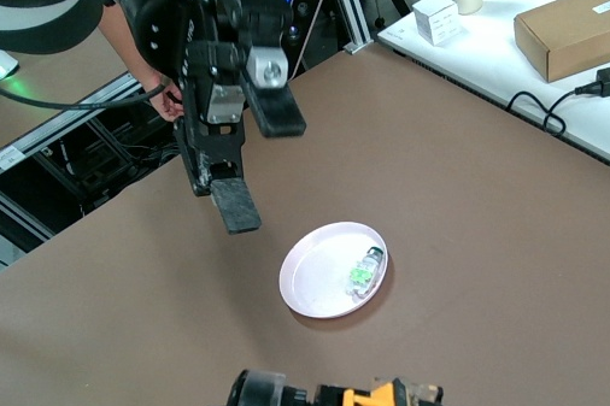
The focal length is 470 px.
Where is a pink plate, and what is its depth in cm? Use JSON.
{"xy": [306, 282], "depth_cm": 74.6}
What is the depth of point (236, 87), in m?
0.32
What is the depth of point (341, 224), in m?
0.78
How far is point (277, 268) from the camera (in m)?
0.80
